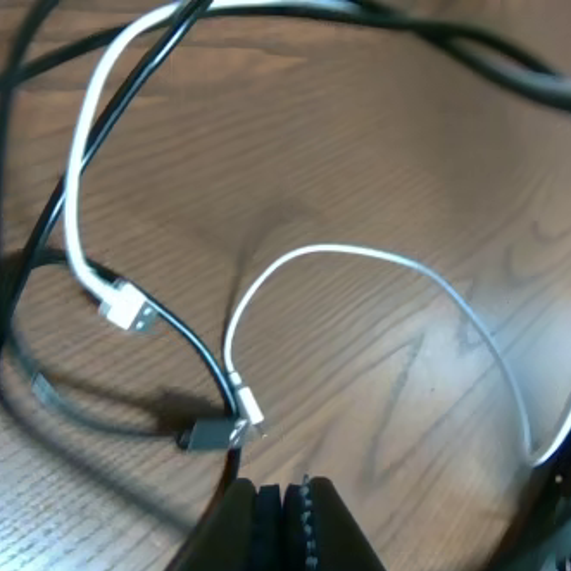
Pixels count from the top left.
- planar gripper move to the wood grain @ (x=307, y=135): right by 1.3 cm and up by 2.4 cm
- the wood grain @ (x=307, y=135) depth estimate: 30.2 cm
